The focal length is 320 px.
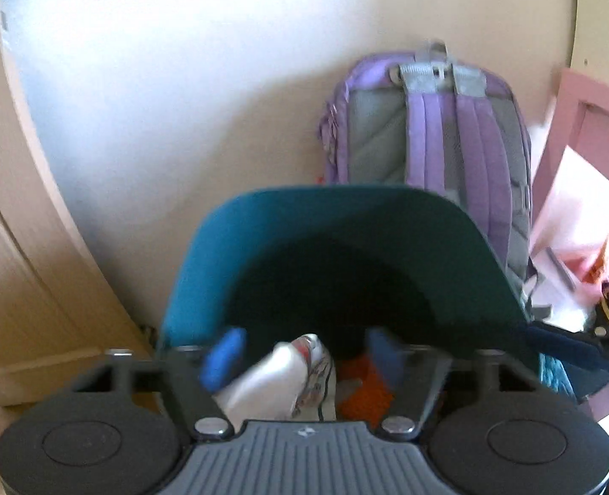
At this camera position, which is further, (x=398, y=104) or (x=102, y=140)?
(x=102, y=140)

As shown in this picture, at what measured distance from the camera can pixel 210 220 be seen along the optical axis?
246 millimetres

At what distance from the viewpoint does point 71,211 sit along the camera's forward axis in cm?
52.1

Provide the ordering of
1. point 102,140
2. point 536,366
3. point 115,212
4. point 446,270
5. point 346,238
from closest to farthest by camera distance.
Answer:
point 536,366 < point 446,270 < point 346,238 < point 102,140 < point 115,212

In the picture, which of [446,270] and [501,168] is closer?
[446,270]

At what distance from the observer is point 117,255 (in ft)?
2.027

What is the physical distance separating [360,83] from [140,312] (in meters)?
0.736

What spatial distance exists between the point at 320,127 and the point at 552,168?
0.485 meters

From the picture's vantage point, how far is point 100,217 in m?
0.546

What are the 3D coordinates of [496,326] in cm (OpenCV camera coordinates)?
(13.4, 5.5, 18.8)

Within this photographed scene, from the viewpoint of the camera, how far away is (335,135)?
414 mm

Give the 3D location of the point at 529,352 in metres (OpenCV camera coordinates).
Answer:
(0.134, 0.062, 0.146)

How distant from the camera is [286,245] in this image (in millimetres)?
318

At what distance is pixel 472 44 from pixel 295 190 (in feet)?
1.392

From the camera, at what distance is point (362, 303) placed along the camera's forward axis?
0.366 m

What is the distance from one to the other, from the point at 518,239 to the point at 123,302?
869 mm

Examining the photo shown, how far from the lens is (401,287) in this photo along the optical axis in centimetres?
32.8

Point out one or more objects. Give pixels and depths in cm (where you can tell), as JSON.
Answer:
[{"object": "teal bin", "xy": [266, 232], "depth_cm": 30.2}, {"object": "orange foam net", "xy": [363, 394]}, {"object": "white Christmas-print wrapper", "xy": [283, 383]}]
